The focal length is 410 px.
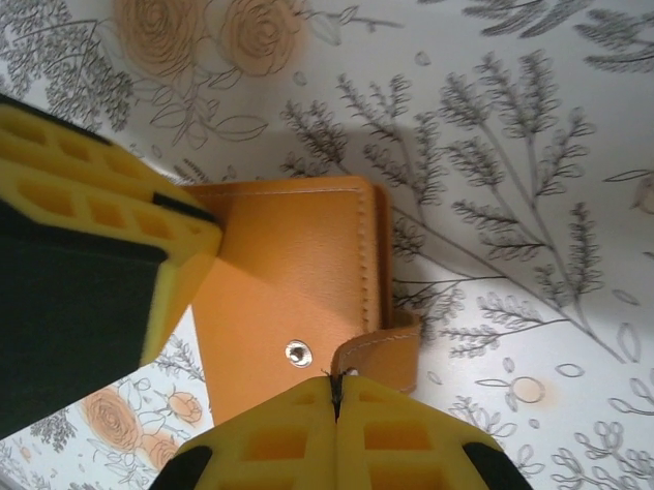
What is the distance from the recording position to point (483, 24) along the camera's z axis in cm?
10.2

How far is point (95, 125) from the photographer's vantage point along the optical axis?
163mm

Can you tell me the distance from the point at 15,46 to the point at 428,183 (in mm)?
181

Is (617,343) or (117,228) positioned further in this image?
(617,343)

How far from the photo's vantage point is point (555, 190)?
0.346 ft

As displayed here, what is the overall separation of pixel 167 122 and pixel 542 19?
4.87 inches

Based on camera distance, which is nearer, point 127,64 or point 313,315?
point 313,315

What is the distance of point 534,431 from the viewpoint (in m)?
0.12

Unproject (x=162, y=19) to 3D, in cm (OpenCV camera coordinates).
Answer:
(-5.7, -7.8, 13.8)

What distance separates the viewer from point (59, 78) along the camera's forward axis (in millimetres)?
164

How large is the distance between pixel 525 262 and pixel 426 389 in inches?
2.13

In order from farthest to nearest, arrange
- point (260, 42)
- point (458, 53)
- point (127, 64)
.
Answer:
point (127, 64), point (260, 42), point (458, 53)

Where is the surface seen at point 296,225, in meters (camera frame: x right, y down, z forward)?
(-0.009, -0.005, 0.115)

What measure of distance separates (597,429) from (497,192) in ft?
0.25

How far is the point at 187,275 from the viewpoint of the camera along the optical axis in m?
0.10

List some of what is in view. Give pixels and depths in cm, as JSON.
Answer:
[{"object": "case", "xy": [292, 266], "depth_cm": 11.8}]

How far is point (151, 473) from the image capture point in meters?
0.21

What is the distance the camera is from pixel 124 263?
80 mm
